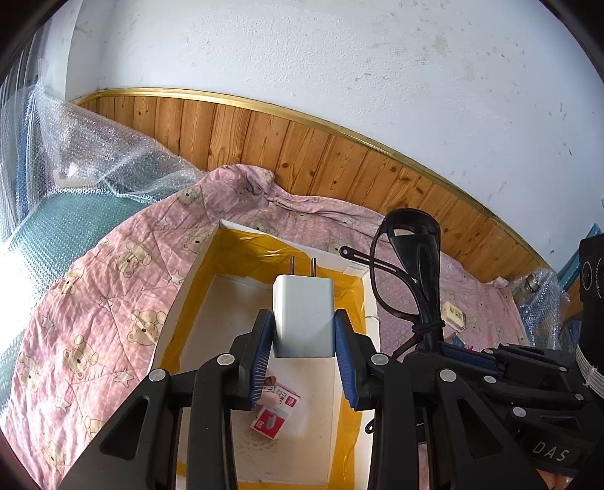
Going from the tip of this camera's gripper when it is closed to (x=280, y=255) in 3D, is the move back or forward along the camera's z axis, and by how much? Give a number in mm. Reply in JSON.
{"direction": "forward", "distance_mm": 192}

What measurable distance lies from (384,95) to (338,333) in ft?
1.60

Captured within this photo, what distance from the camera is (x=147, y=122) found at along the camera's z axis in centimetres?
44.9

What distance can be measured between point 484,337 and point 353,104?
0.69 metres

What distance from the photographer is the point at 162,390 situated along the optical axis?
0.06 m

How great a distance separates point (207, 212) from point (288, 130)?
0.25 meters

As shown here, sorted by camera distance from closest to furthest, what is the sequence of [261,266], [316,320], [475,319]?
[316,320], [261,266], [475,319]

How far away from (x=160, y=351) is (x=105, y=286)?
193mm

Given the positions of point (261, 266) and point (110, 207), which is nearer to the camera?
point (261, 266)

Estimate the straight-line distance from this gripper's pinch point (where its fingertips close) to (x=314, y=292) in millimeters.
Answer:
23

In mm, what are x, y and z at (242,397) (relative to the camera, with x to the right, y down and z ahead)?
(-20, 47, 65)

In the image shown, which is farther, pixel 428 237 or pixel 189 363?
pixel 189 363

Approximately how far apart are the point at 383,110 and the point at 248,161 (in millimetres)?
334

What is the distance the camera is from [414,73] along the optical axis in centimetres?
32.7

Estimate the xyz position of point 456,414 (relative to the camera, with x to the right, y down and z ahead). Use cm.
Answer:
(4.7, 4.8, 4.6)

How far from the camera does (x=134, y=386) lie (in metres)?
0.20

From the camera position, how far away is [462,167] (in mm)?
445

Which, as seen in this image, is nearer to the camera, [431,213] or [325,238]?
[325,238]

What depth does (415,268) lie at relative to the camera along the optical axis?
4.72 inches

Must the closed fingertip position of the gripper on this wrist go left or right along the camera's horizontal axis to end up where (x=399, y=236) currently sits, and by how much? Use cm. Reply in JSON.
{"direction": "right", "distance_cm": 5.8}

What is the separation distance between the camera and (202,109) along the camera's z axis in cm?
43.3

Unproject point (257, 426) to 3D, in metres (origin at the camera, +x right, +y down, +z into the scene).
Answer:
(-0.054, 0.208, 0.223)

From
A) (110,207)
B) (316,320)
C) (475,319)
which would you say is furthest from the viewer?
(475,319)

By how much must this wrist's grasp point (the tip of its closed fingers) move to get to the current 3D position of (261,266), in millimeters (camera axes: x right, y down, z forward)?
(-60, -19, 212)

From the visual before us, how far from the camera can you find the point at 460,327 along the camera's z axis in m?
0.45

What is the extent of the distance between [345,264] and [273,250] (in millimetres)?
102

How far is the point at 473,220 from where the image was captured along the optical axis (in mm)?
526
